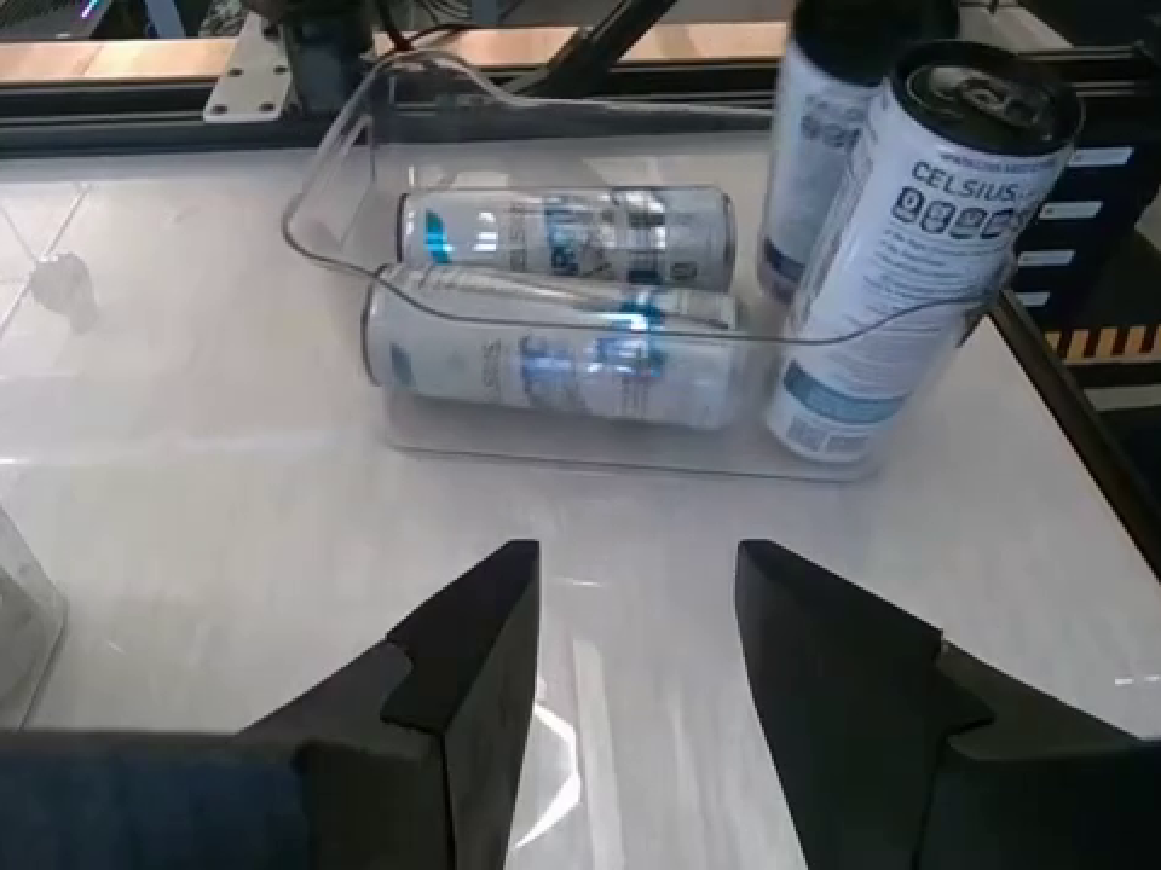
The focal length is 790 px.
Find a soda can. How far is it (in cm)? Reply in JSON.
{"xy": [963, 153], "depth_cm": 22.5}
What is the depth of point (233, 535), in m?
0.32
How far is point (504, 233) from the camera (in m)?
0.33
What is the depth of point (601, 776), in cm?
26.0
